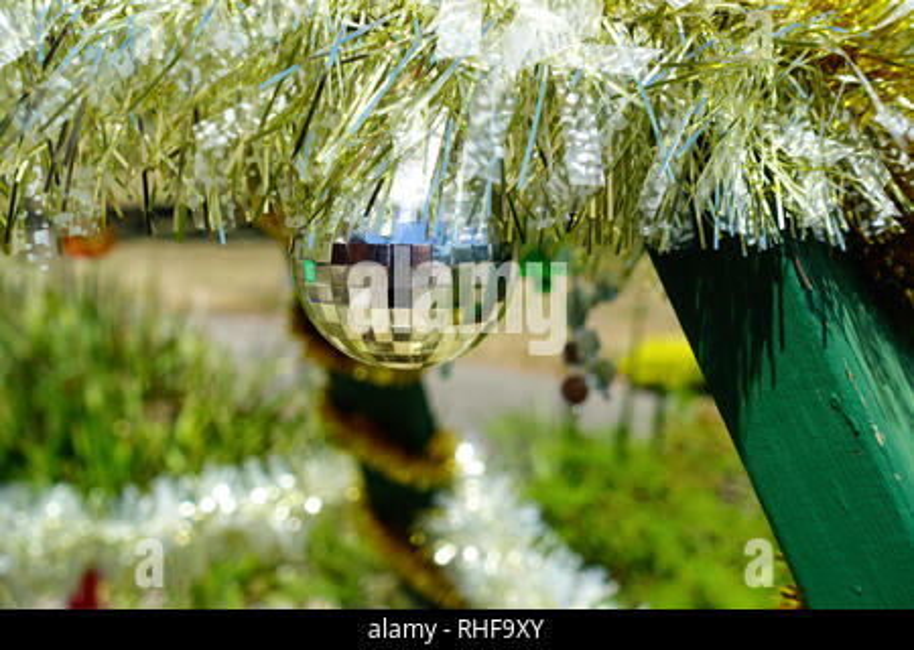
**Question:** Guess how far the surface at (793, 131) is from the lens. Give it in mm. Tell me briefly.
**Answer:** Looks like 396 millimetres.

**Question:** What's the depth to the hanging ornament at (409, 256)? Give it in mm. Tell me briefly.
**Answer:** Depth: 400 millimetres.

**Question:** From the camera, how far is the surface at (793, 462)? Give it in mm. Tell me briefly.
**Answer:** 406 millimetres from the camera.

